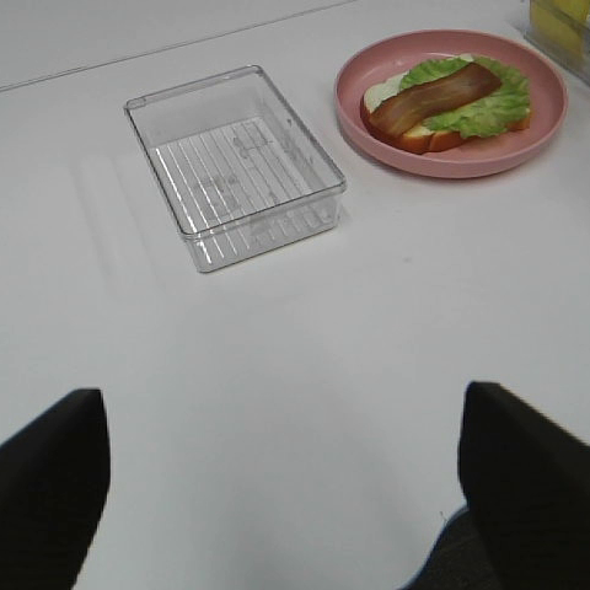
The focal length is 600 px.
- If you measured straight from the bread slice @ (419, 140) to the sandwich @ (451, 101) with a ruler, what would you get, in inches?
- Looks like 2.0 inches.
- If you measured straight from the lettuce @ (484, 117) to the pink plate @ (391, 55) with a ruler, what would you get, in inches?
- Looks like 5.5 inches.
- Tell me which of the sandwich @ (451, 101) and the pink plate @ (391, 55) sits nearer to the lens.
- the sandwich
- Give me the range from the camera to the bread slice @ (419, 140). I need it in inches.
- Depth: 21.0 inches.
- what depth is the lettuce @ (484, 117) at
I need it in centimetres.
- Around 53.9 centimetres.
